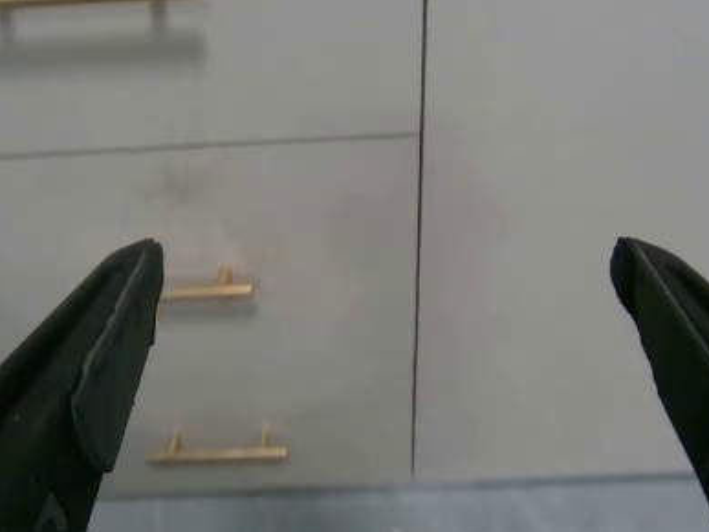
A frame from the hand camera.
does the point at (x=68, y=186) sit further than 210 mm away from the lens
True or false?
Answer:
true
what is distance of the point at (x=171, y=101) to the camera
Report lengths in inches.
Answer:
Its depth is about 15.5 in.
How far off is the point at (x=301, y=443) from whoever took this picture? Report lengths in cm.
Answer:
68.6 cm, roughly.
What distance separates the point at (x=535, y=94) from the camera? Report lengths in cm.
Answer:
The point at (x=535, y=94) sits about 40.7 cm away.
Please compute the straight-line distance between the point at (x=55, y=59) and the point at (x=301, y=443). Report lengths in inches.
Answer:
18.8 in
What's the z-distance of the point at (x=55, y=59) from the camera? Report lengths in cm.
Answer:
Maybe 36.8 cm.
